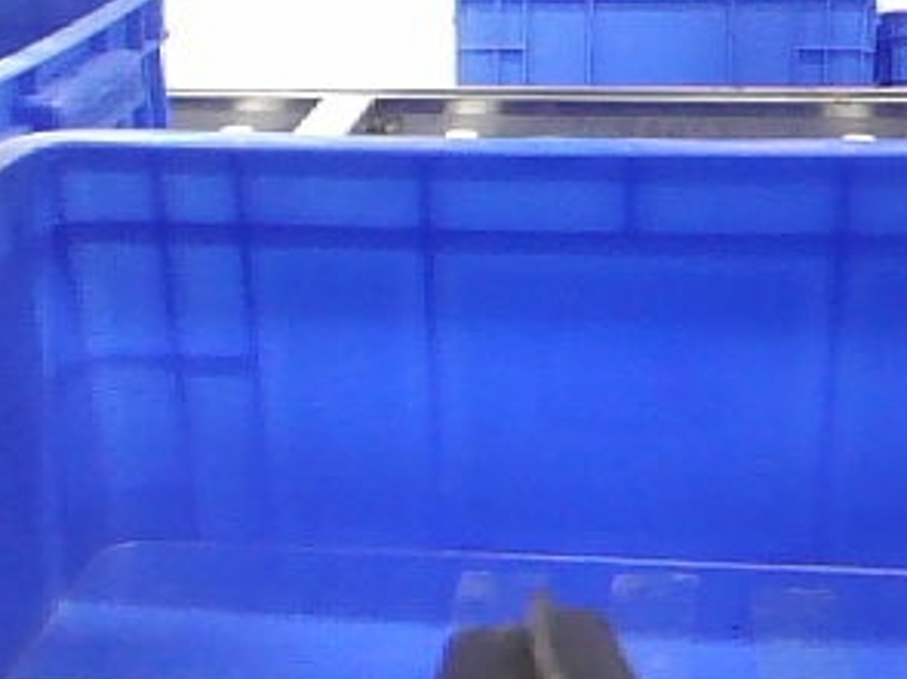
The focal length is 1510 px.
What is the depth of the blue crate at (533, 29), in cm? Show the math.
Real span ≈ 42.0 cm
Opposite edges: (456, 26), (874, 26)
Apparent span = 874 - 456 = 418 px
Depth = focal length · real span / apparent span = 1510 · 42.0 / 418 = 151.7 cm
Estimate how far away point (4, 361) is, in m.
0.497
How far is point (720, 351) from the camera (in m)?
0.517
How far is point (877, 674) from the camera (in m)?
0.490
